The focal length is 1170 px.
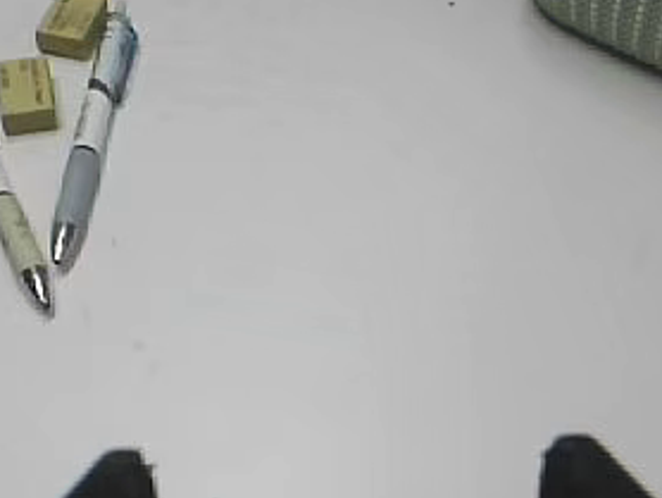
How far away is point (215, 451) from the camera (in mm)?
381

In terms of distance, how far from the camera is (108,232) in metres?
0.440

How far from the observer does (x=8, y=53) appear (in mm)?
501

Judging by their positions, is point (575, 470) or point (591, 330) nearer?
point (575, 470)

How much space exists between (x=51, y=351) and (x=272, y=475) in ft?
0.299

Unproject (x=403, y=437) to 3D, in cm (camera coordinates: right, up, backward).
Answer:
(2.4, -6.3, -38.5)

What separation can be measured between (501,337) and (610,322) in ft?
0.134

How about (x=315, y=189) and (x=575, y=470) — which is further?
(x=315, y=189)

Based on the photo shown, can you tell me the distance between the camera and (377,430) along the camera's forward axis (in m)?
0.387

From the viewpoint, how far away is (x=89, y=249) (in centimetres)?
43.5

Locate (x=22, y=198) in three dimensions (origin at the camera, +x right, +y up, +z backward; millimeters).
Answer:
(-117, 19, -450)

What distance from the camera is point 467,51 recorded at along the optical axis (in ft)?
1.676

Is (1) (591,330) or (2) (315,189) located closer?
(1) (591,330)

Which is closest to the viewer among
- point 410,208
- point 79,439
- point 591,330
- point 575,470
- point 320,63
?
point 575,470

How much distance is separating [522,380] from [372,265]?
0.071m

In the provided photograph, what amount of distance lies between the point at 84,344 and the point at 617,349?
7.36 inches

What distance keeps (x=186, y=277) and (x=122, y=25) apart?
0.135 meters

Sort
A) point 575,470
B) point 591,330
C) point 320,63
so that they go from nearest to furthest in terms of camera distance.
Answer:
point 575,470
point 591,330
point 320,63

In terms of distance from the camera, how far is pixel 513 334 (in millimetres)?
413

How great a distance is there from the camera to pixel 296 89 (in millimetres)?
492

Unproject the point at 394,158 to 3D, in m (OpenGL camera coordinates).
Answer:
(0.025, 0.036, -0.468)

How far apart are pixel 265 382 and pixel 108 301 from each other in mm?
66

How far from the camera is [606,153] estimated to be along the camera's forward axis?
0.473 meters
